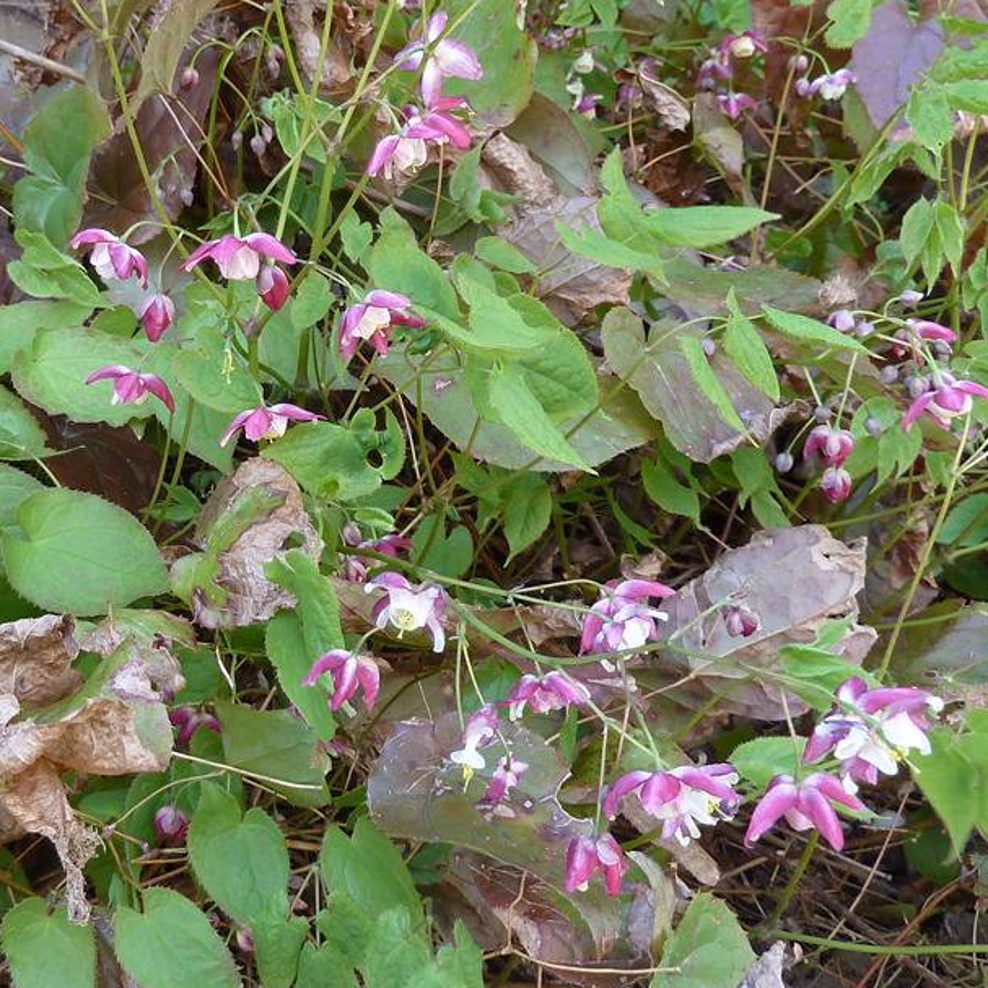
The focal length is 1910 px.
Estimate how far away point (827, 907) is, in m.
0.718
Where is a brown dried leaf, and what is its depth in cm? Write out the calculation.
Position in the image: (61, 723)
Edges: (72, 619), (72, 915)
Span in the image = 915 - 619 = 296 px
Real span ~ 8.2 cm
Depth = focal length * real span / span in the image = 1910 * 8.2 / 296 = 52.9 cm
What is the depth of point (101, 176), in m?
0.729
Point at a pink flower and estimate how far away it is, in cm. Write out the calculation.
Position in the image: (679, 798)
Edges: (603, 801), (738, 793)
Span in the image = sqrt((738 - 603)**2 + (801 - 793)**2) = 135 px
Real span ~ 3.6 cm
Depth = focal length * real span / span in the image = 1910 * 3.6 / 135 = 50.9 cm
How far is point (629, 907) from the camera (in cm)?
57.3
